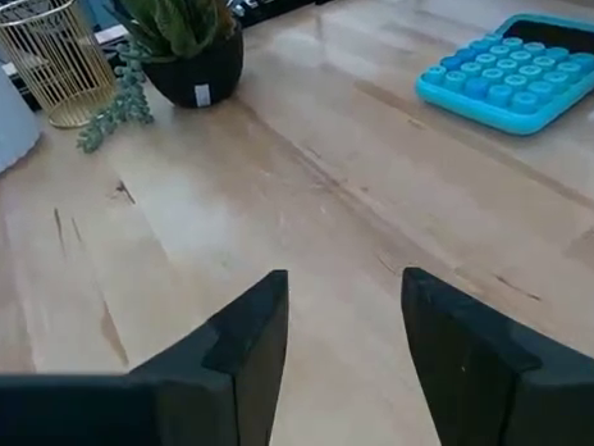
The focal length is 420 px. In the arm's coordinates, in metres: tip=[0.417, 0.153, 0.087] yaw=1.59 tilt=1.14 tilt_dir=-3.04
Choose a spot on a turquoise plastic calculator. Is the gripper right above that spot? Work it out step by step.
Turquoise plastic calculator: pixel (529, 72)
Where the gripper would land: (381, 416)
Gap right in the image ≈ 0.137 m
Gap up in the image ≈ 0.231 m
Image right, in the arm's axes = (cos(yaw), sin(yaw)) = (cos(1.59), sin(1.59)) = (-0.019, 1.000)
Image up, in the arm's axes = (-sin(yaw), cos(yaw)) = (-1.000, -0.019)
Move = gap right × image right + gap up × image up = 0.137 × (-0.019, 1.000) + 0.231 × (-1.000, -0.019) = (-0.234, 0.133) m
New position = tip + move = (0.417, 0.153) + (-0.234, 0.133) = (0.183, 0.286) m
Length of the move = √((-0.234)² + 0.133²) = 0.269 m
Lined up (within 0.02 m)? 0.269 ≥ 0.02, so no
